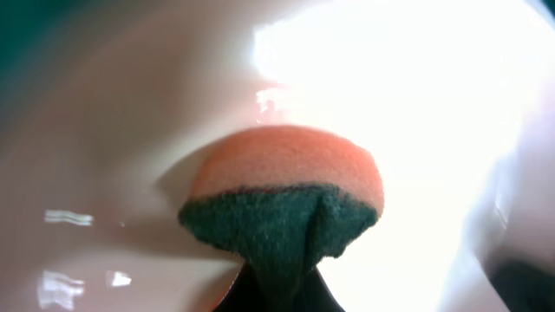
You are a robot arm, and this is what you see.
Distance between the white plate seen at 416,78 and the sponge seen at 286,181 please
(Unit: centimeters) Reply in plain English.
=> A string stretched from the white plate seen at 416,78 to the sponge seen at 286,181 would measure 5.3 centimeters.
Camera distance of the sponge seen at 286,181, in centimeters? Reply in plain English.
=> Seen from the camera, the sponge seen at 286,181 lies at a depth of 8.5 centimeters.
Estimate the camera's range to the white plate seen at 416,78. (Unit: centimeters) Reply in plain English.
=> Along the camera's viewing axis, the white plate seen at 416,78 is 9.0 centimeters out.
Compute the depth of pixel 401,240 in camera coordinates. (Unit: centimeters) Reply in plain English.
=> The camera is separated from pixel 401,240 by 10.9 centimeters.
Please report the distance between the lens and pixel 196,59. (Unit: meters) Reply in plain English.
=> Relative to the camera, pixel 196,59 sits at a depth of 0.075 meters.
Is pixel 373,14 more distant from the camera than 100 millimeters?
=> no
